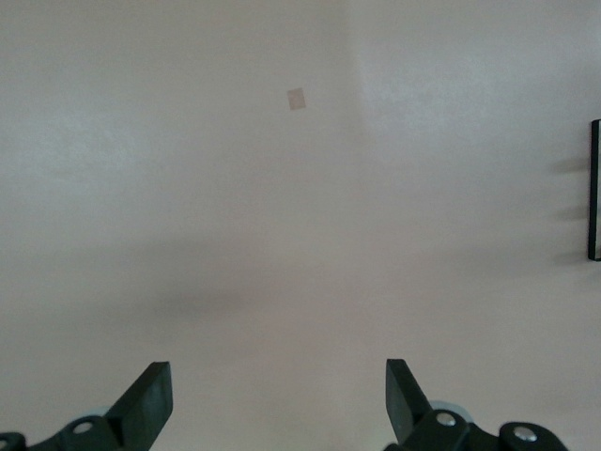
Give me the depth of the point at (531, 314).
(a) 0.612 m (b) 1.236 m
(a) 0.612 m
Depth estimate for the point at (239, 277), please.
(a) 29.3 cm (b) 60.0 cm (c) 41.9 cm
(b) 60.0 cm
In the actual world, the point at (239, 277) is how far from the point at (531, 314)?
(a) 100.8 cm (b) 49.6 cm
(b) 49.6 cm
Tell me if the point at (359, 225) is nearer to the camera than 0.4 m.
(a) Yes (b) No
(b) No
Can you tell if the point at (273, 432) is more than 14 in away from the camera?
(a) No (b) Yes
(b) Yes
